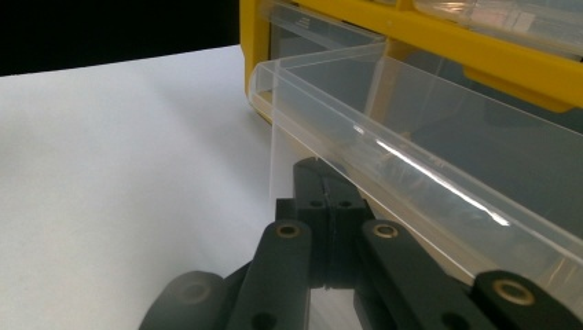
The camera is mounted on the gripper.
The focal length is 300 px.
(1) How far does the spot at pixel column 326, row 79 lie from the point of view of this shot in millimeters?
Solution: ~113 millimetres
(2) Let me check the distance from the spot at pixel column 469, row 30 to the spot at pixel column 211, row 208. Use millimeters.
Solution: ~166 millimetres
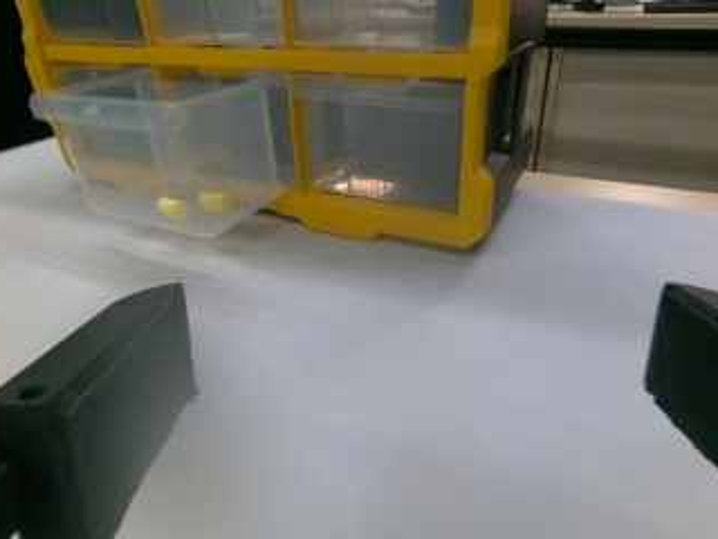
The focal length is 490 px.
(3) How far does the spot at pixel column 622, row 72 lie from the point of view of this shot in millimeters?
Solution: ~1239 millimetres
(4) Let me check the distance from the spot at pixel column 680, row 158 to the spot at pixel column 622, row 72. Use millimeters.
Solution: ~279 millimetres
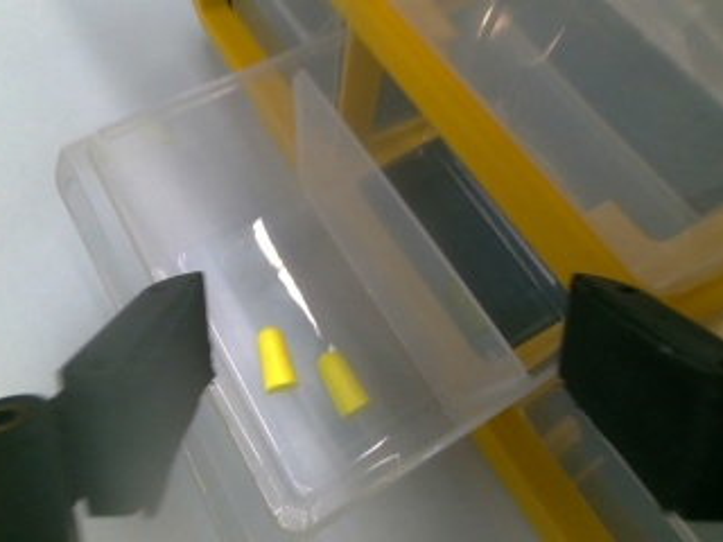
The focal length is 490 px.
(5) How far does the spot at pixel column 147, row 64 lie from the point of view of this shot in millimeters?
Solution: ~269 millimetres
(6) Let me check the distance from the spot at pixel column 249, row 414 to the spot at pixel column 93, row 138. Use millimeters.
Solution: ~125 millimetres
